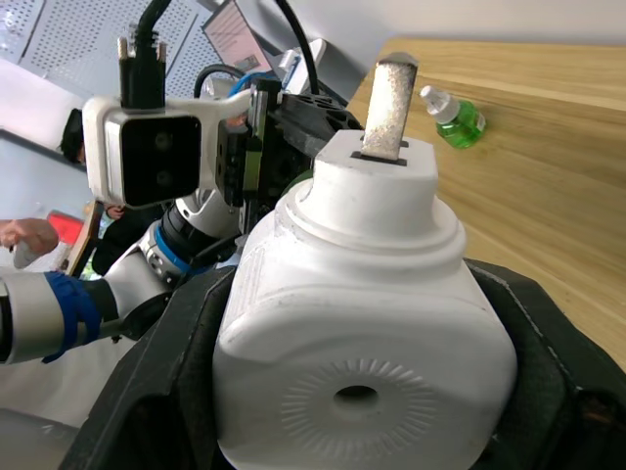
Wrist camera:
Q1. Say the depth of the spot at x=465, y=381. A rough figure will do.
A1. 3 inches.

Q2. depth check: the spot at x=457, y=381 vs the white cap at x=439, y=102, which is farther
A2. The white cap at x=439, y=102.

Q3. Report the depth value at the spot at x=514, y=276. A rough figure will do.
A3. 3 inches.

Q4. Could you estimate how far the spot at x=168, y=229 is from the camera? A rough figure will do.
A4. 12 inches.

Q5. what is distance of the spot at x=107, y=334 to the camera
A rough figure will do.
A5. 12 inches.

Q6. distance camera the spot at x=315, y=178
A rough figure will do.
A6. 3 inches.

